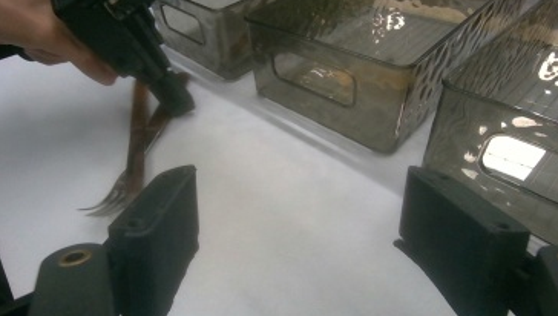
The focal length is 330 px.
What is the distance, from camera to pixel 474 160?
20.2 cm

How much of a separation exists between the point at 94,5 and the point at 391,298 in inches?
10.49

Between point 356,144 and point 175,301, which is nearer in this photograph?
point 175,301

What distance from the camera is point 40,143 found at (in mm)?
305

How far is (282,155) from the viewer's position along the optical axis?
270 millimetres

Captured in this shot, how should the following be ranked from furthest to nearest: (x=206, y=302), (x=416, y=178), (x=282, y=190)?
(x=282, y=190) > (x=206, y=302) > (x=416, y=178)

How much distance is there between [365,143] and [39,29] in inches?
10.02

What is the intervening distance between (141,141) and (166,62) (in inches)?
2.94

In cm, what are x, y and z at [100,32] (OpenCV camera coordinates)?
(-12.9, -9.0, 23.6)

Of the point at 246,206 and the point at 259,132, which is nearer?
the point at 246,206

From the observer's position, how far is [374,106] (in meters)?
0.237

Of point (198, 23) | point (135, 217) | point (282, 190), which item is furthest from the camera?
point (198, 23)

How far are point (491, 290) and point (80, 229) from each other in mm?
246

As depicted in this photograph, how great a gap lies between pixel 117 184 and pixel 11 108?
7.98 inches

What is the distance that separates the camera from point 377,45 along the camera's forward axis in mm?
386

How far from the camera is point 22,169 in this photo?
28.1cm

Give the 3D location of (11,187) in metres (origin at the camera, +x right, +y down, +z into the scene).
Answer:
(-0.221, 0.025, 0.266)

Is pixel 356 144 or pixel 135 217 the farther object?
pixel 356 144

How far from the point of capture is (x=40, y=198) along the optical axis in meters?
0.255

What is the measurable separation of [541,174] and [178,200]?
0.247 meters

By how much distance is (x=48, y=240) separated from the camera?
0.226 metres

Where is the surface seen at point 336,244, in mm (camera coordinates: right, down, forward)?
(36, 54, 209)

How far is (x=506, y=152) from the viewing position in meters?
0.228
